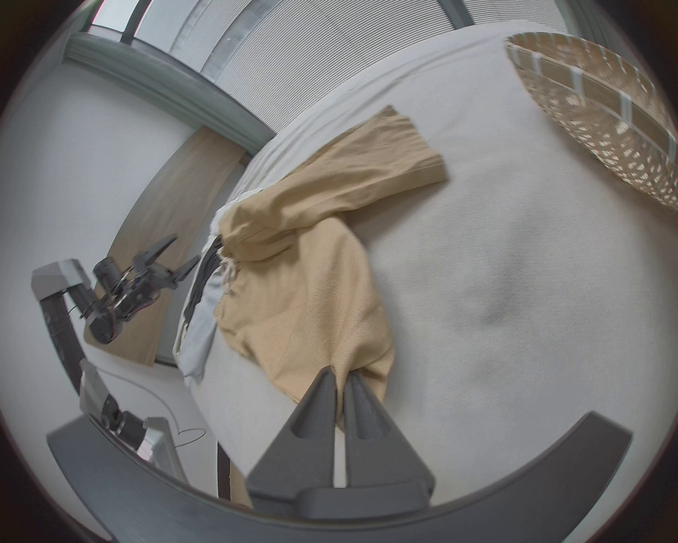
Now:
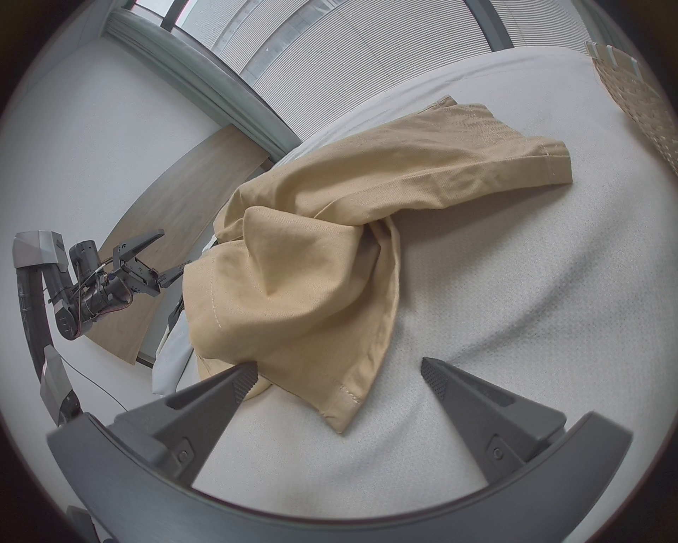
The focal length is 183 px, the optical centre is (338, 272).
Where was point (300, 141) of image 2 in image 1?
[273, 133]
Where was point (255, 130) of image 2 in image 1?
[229, 128]
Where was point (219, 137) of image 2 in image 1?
[195, 141]
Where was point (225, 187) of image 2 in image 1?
[208, 188]
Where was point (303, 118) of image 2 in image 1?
[274, 110]
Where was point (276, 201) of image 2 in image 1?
[272, 217]
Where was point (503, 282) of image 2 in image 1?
[386, 248]
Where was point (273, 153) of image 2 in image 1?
[249, 147]
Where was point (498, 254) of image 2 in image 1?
[386, 235]
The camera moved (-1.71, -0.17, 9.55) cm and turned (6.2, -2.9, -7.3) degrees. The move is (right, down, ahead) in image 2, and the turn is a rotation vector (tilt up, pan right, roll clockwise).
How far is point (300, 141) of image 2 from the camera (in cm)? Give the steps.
Match in image 1: (273, 133)
Lens distortion: too large to triangulate
Depth by eye ~ 107.1 cm
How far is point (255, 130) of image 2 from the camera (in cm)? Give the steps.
Match in image 1: (229, 128)
Lens distortion: too large to triangulate
Depth by eye ~ 98.7 cm
